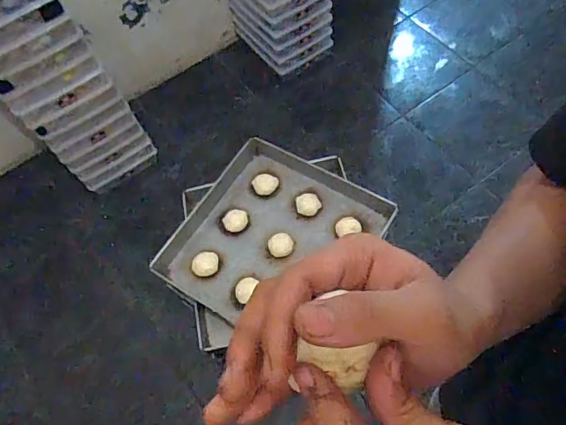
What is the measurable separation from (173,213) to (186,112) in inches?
17.91

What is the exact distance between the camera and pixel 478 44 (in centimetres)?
197.5

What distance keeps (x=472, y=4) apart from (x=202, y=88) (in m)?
1.23

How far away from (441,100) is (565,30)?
730 mm

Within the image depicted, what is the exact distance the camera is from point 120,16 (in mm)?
1688

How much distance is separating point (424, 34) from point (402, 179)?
66.0 cm

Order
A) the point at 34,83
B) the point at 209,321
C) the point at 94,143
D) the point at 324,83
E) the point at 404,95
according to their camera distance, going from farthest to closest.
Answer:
the point at 324,83, the point at 404,95, the point at 94,143, the point at 34,83, the point at 209,321

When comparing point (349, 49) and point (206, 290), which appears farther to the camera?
point (349, 49)

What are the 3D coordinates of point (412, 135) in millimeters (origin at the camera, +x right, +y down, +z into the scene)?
(507, -300, 1779)

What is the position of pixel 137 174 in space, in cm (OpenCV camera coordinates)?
(-55.1, -14.4, 180.9)

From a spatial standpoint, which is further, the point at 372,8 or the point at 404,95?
the point at 372,8

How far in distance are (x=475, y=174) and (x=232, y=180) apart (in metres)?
0.96

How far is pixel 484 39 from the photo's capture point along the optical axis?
198.2 cm

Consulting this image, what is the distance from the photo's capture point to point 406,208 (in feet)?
5.76

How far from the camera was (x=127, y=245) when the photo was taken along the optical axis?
1.86 meters

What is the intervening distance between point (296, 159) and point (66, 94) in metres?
0.73

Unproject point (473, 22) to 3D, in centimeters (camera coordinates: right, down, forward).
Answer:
(82.7, -82.1, 195.9)

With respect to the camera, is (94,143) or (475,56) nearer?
(94,143)

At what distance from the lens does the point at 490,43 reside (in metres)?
1.97

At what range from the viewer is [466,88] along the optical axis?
1.83 m

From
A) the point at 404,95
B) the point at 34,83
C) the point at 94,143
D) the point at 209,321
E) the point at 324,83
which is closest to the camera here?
the point at 209,321

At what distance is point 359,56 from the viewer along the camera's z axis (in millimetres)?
1942

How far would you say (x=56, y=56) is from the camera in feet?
4.22
